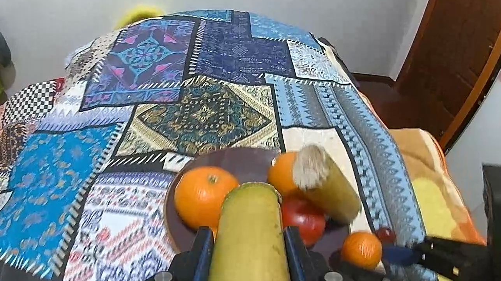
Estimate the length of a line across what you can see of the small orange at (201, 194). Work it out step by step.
True size: about 6.0 cm
Opposite edges: (187, 225), (216, 166)
Size in the image = sqrt((216 - 187)^2 + (225 - 166)^2) = 66 px
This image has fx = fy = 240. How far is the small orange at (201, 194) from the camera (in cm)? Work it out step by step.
Depth = focal length * true size / size in the image = 240 * 6.0 / 66 = 21.8 cm
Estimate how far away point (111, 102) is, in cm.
35.5
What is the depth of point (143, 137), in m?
0.309
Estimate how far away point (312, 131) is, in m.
0.357
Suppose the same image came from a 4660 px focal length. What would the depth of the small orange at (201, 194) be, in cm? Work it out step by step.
Depth = focal length * true size / size in the image = 4660 * 6.0 / 66 = 423.6 cm
